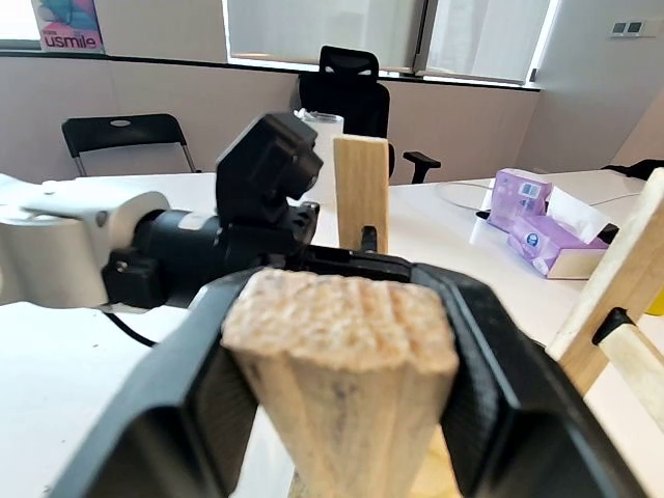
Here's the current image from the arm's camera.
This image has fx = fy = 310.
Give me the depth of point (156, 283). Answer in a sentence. Point (156, 283) sits 143 millimetres from the camera.
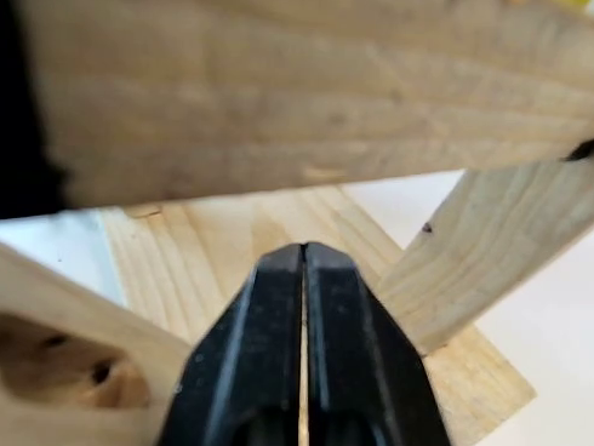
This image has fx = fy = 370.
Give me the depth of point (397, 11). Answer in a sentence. Point (397, 11) sits 49 millimetres from the camera.
